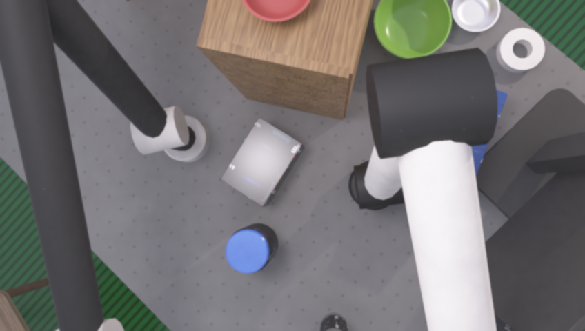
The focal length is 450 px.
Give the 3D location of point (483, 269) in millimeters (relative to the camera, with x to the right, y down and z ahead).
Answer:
(130, 71, 303)

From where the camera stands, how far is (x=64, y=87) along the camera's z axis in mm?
826

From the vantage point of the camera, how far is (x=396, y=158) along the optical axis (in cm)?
36.1

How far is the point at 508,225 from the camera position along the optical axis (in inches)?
25.76

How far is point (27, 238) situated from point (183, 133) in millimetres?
1502

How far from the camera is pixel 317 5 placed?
19.34 inches

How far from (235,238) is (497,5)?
57.6cm

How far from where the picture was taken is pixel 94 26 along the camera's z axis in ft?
1.555

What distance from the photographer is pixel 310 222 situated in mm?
771

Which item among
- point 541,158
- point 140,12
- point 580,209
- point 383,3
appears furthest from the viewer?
point 140,12

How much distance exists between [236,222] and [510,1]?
1479mm

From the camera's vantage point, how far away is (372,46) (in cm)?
77.8

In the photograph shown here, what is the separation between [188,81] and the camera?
805 mm

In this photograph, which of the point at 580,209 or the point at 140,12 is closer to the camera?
the point at 580,209

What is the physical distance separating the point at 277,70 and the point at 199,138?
0.927 feet

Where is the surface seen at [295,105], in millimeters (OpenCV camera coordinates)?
(5, -99, 741)

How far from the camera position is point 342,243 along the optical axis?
76.4cm

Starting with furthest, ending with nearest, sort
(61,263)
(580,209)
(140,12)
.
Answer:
1. (140,12)
2. (580,209)
3. (61,263)

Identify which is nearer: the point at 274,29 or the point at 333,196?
the point at 274,29

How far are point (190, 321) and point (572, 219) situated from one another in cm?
60.6

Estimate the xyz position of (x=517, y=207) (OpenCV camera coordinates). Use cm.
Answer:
(36.9, 6.9, 73.2)

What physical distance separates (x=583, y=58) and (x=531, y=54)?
1.164 m
